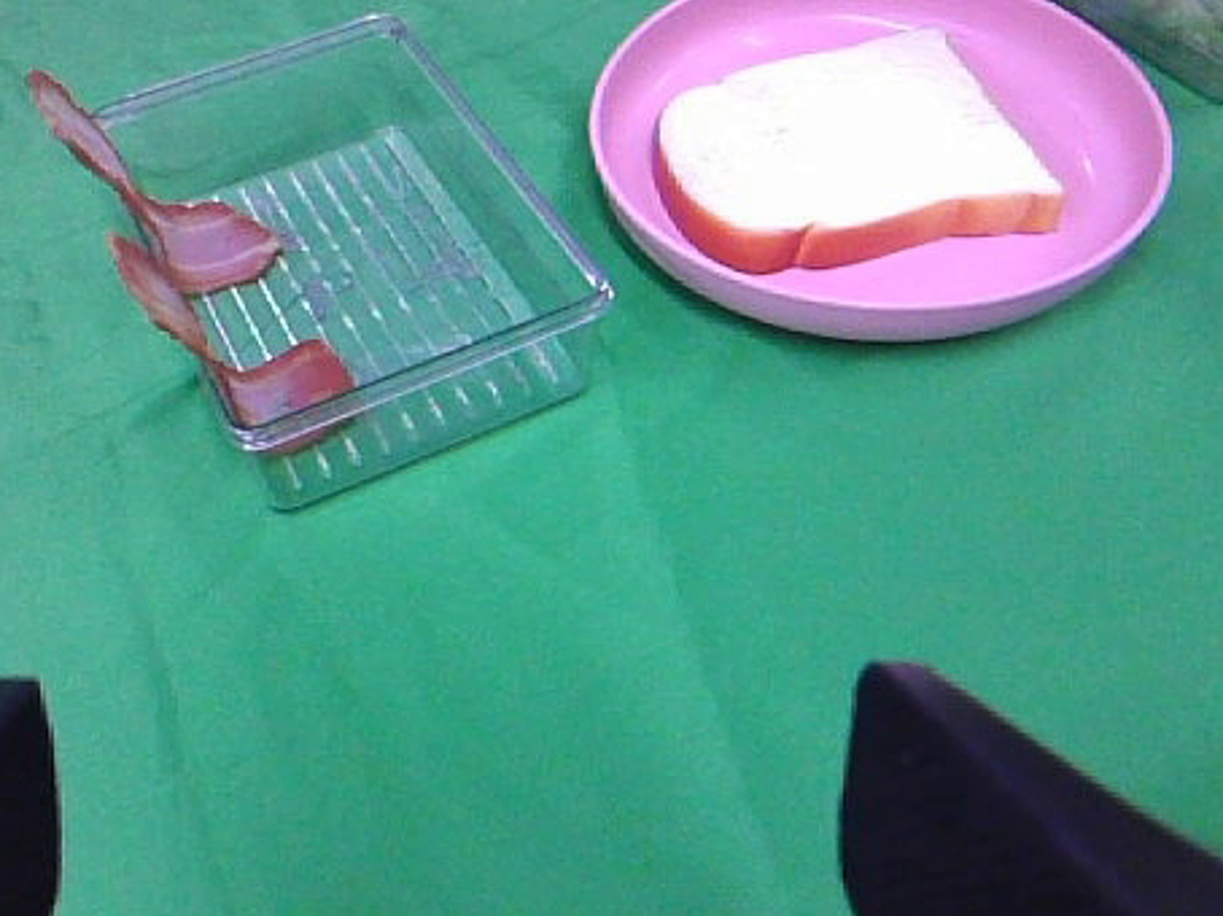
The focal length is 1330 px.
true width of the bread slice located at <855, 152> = 13.3 centimeters
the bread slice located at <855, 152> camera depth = 50.0 centimeters
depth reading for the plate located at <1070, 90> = 52.7 centimeters
